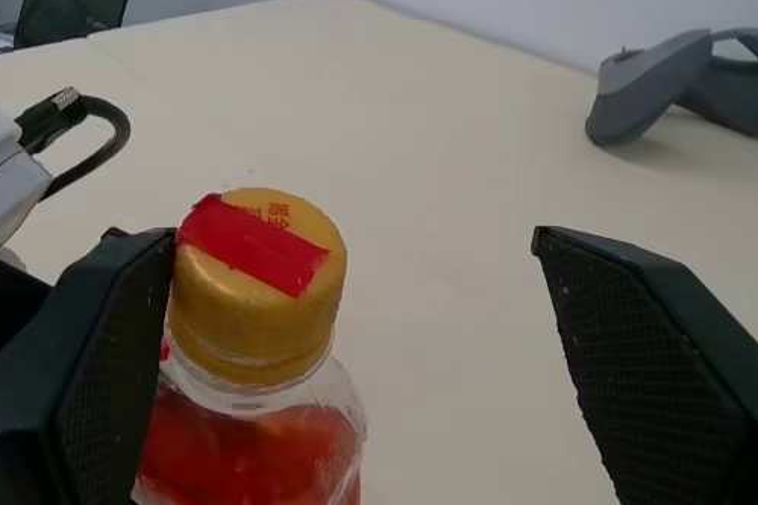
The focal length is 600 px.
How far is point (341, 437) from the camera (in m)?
0.119
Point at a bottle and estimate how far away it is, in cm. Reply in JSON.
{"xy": [252, 451], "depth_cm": 11.0}
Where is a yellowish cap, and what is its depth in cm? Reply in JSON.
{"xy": [252, 334], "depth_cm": 9.7}
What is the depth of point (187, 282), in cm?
9.5
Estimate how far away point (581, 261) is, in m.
0.089
